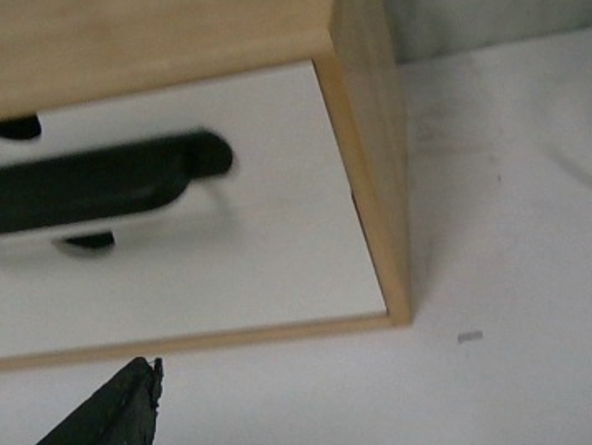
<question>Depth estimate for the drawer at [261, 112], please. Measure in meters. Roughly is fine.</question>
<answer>It's 0.31 m away.</answer>
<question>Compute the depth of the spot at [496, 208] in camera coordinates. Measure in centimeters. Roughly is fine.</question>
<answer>Maybe 48 cm.</answer>
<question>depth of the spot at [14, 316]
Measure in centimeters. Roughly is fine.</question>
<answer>I'd say 45 cm.</answer>
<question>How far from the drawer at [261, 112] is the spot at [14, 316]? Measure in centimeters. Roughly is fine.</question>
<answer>They're about 24 cm apart.</answer>
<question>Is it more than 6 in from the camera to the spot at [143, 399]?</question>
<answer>No.</answer>
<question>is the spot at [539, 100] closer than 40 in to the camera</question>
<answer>Yes.</answer>
